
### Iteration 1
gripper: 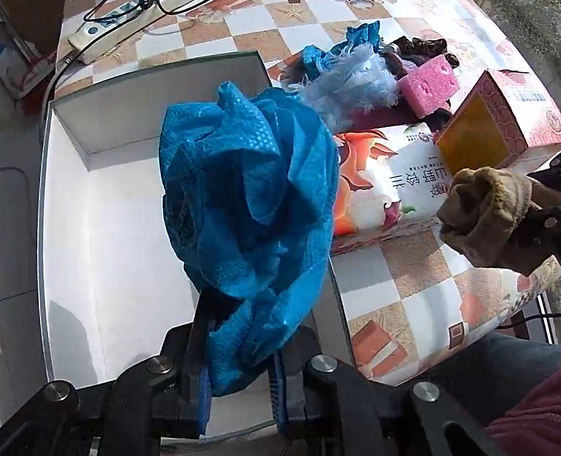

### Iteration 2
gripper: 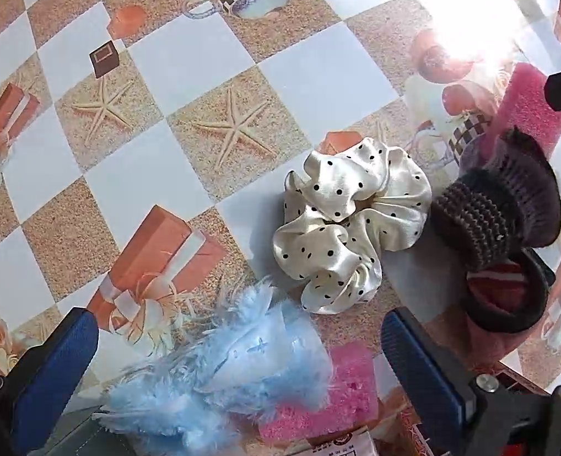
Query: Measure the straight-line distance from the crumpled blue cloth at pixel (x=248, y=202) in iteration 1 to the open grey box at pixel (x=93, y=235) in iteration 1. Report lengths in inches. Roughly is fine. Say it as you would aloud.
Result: eleven inches

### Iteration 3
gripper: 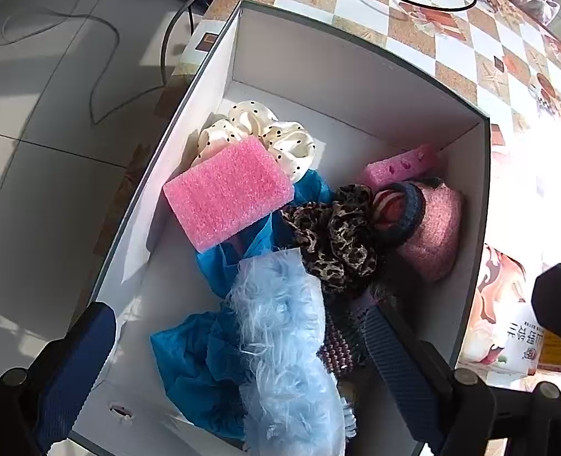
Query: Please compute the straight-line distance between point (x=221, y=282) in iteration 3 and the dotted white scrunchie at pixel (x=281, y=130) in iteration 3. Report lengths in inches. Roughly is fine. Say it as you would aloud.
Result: four inches
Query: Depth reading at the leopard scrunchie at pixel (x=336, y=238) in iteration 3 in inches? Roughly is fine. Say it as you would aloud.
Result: nine inches
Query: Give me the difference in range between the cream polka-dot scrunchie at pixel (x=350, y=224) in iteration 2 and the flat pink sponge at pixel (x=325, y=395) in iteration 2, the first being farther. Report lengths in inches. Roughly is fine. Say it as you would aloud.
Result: one inch
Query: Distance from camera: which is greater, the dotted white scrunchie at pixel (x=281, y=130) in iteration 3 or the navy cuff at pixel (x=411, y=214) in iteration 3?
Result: the dotted white scrunchie
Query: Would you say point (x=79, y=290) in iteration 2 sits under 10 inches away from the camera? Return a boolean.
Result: true
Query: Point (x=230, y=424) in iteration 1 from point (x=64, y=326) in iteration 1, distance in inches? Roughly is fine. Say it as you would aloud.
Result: six inches
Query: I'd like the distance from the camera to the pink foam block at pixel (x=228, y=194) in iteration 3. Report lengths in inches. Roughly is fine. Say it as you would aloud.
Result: eight inches
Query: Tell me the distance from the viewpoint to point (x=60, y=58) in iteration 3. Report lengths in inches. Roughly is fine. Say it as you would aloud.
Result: thirty-one inches
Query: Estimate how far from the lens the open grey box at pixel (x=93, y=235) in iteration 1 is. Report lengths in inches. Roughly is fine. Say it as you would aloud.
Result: twelve inches
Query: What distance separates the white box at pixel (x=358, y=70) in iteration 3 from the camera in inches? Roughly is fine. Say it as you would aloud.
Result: nine inches
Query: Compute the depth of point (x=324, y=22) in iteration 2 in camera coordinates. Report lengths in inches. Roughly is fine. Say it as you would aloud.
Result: seven inches
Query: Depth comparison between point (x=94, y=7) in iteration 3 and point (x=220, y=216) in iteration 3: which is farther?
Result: point (x=94, y=7) in iteration 3
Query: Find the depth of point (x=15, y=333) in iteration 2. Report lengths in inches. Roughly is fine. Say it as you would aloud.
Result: seven inches
